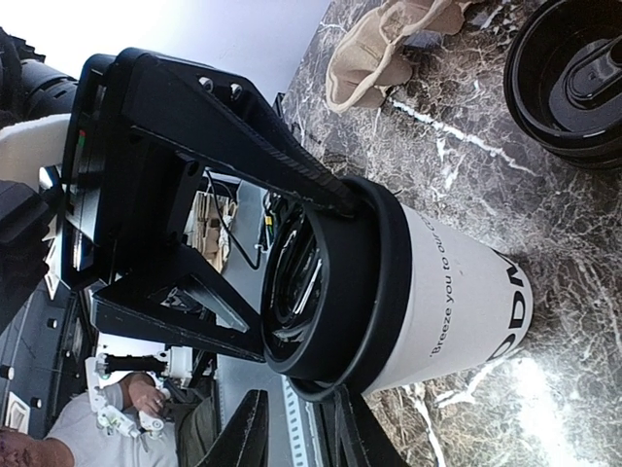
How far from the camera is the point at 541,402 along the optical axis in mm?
125

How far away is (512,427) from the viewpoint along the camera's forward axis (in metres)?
0.134

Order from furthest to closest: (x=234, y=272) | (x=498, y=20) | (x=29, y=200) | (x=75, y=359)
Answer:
(x=75, y=359)
(x=234, y=272)
(x=498, y=20)
(x=29, y=200)

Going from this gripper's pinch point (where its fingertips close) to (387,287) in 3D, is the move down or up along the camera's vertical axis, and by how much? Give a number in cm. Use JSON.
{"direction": "up", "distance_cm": 3.7}

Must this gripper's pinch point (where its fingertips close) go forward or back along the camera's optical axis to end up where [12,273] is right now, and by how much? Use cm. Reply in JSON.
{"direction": "back", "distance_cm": 3.2}

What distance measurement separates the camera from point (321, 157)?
0.426m

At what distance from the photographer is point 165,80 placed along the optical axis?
0.081 meters

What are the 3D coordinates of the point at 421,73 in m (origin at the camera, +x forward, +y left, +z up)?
(0.262, -0.107, 0.144)

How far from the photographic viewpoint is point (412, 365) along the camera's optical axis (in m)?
0.099

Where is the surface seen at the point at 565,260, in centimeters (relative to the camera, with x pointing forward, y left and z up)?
(13.2, -13.4, -1.3)

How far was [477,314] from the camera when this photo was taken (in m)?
0.111

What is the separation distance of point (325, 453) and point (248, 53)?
68.9 cm

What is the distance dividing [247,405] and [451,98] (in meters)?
0.247

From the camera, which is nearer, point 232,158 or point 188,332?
point 232,158

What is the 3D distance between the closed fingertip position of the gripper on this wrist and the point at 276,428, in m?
0.367

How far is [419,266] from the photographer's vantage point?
0.313 ft

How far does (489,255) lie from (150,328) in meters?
0.148

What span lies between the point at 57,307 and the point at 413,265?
18.763 ft

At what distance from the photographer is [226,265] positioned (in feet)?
2.666

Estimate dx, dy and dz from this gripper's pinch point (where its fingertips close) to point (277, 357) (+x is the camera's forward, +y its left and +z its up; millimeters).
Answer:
(21, 9, 8)

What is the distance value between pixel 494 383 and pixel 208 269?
171 millimetres

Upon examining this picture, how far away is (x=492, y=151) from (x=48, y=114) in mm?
245

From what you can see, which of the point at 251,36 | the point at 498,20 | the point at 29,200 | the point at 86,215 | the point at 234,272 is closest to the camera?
the point at 29,200

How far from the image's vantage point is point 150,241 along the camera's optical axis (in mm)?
151

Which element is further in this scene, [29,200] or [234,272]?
[234,272]

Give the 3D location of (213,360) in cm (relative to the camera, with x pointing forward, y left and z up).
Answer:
(84.8, 24.2, -34.6)
